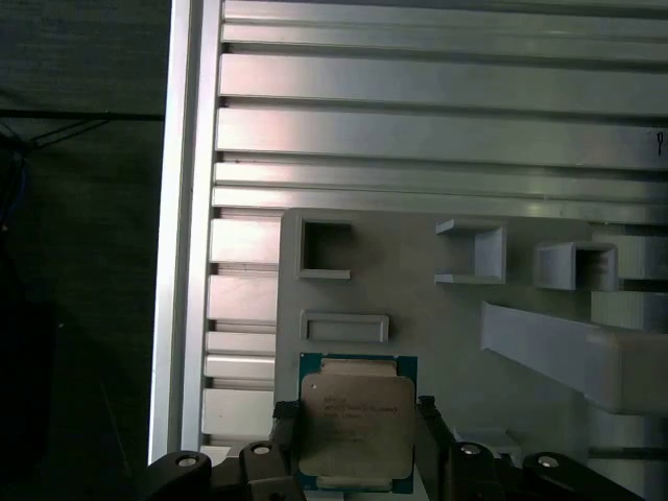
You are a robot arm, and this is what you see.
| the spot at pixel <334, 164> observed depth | 29.7 cm |
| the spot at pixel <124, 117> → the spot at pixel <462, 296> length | 111.0 cm |
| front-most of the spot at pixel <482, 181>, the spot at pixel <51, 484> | the spot at pixel <482, 181> |
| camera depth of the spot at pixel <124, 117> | 109.8 cm |
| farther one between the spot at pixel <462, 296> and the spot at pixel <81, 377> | the spot at pixel <81, 377> |
